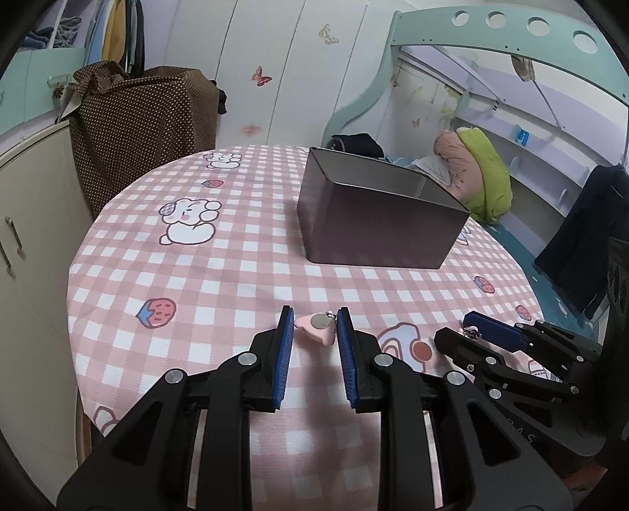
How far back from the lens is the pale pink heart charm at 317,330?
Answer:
0.124m.
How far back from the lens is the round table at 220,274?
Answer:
0.159m.
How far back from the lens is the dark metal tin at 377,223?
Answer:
0.177m.
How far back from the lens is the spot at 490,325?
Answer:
0.141m.
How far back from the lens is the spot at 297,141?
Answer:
1.497m.
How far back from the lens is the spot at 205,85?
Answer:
0.719m.
